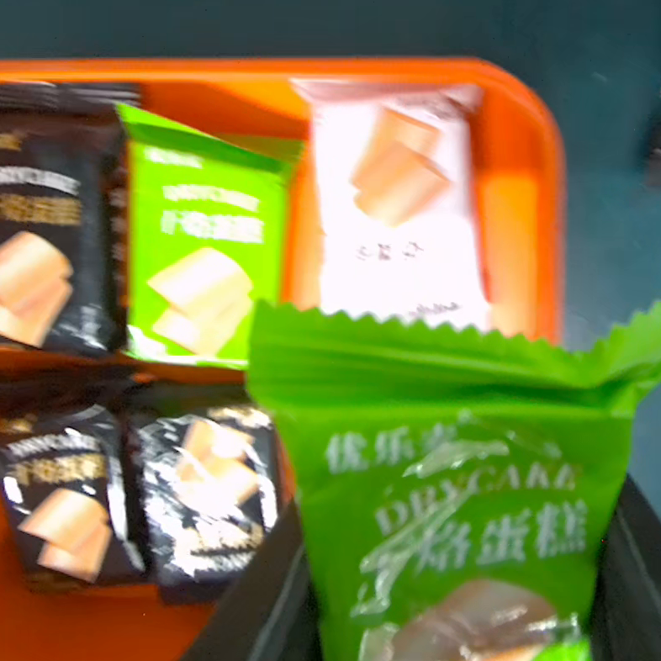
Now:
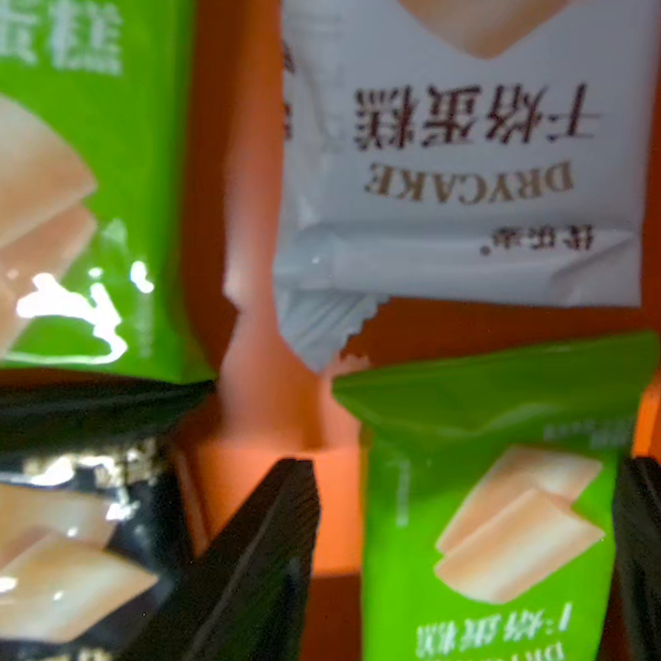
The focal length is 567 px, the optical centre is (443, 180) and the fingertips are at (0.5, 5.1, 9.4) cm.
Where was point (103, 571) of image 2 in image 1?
[239, 474]
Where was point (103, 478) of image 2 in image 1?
[240, 423]
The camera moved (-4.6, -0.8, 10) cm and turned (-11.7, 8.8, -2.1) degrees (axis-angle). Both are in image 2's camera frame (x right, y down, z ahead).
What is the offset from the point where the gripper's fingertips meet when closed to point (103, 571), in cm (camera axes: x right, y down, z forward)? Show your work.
Same point in image 1: (239, 474)
Lens distortion: small
Without the rotation = (239, 474) rotated by (11.7, -8.8, 2.1) degrees = (147, 345)
Disparity in y = 345 - 571 = -226 px
Pixels from centre = 345 - 180 = 165 px
Depth = (focal length · move down - pixels from centre · move ahead) / disparity = (567 · (-0.8) - 165 · 10) / (-226) = (-453.6 - 1650) / (-226) = -2103.6 / (-226) = 9.3 cm
Right of the camera ≈ -5.6 cm
Down from the camera ≈ 6.0 cm
From the fingertips = (right, down, depth) - fingertips = (-5.6, 6.0, 9.3) - (0.5, 5.1, 9.4) = (-6.1, 0.9, -0.1) cm
Is that point where the fingertips would close? no
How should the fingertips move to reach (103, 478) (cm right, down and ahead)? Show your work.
Same point in image 1: (240, 423)
Lens distortion: small
Without the rotation = (240, 423) rotated by (11.7, -8.8, 2.1) degrees = (145, 298)
Disparity in y = 298 - 478 = -180 px
Pixels from centre = 298 - 180 = 118 px
Depth = (focal length · move down - pixels from centre · move ahead) / disparity = (567 · (-0.8) - 118 · 10) / (-180) = (-453.6 - 1180) / (-180) = -1633.6 / (-180) = 9.1 cm
Right of the camera ≈ -5.5 cm
Down from the camera ≈ 4.5 cm
From the fingertips = (right, down, depth) - fingertips = (-5.5, 4.5, 9.1) - (0.5, 5.1, 9.4) = (-6.0, -0.6, -0.3) cm
Is that point where the fingertips would close? no
